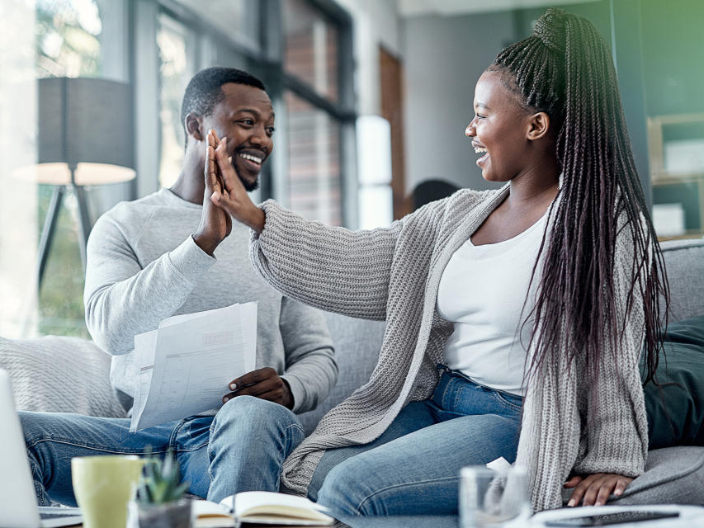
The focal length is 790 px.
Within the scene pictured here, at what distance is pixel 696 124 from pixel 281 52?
252cm

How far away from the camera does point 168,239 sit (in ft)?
5.77

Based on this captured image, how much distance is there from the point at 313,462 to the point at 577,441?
0.47 metres

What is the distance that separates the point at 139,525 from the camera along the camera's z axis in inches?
34.5

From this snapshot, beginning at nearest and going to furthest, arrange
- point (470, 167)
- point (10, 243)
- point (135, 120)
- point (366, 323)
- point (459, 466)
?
point (459, 466), point (366, 323), point (10, 243), point (135, 120), point (470, 167)

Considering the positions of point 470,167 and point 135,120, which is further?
point 470,167

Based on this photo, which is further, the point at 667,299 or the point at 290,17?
the point at 290,17

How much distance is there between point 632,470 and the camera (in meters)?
1.25

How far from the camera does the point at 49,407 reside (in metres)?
1.72

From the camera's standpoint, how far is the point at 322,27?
5.84 metres

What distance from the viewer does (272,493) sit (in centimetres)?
109

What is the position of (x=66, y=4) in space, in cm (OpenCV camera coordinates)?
(-113, -103, 316)

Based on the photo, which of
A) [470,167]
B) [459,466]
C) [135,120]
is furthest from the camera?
[470,167]

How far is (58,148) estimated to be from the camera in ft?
7.87

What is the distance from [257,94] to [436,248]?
0.61 metres

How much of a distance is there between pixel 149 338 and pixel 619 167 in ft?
2.93

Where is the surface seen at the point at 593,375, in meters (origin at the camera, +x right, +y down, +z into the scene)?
(0.40, 0.19, 1.31)

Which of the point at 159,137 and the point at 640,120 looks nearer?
the point at 640,120

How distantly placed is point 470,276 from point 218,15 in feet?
10.9

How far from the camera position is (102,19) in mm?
3357

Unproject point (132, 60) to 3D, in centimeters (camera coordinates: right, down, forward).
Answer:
(-94, -88, 344)

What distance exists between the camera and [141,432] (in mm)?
1595

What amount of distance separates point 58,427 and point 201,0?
3.05 meters
